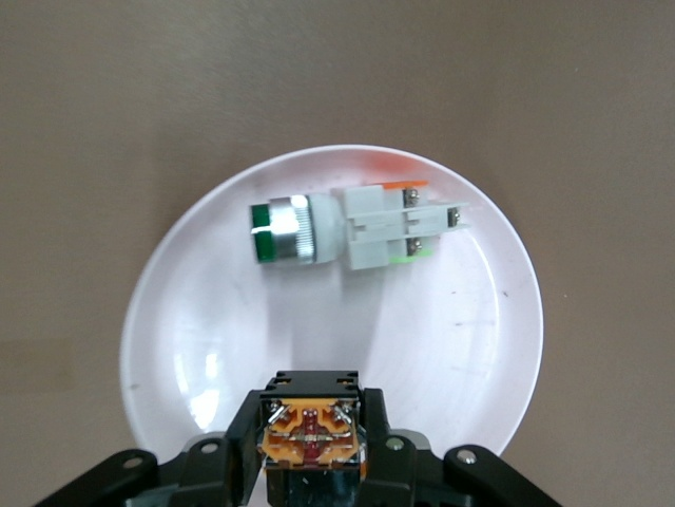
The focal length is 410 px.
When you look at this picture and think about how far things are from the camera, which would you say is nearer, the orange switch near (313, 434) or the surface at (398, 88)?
Weighing the orange switch near (313, 434) against the surface at (398, 88) for camera distance, the nearer is the orange switch near (313, 434).

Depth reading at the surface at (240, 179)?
From where the picture was taken, the surface at (240, 179) is about 16.6 cm away.

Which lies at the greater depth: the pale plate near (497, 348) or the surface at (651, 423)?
Between the pale plate near (497, 348) and the surface at (651, 423), the one lying at greater depth is the surface at (651, 423).

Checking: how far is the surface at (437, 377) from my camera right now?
The picture puts the surface at (437, 377) at a depth of 20.5 cm.

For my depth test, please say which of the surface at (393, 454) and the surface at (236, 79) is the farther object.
In this photo, of the surface at (393, 454) and the surface at (236, 79), the more distant one is the surface at (236, 79).

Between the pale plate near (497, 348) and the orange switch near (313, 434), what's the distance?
The orange switch near (313, 434) lies at a distance from the pale plate near (497, 348) of about 11.5 cm.

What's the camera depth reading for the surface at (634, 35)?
Measured from the camera, the surface at (634, 35) is 19.5 cm away.

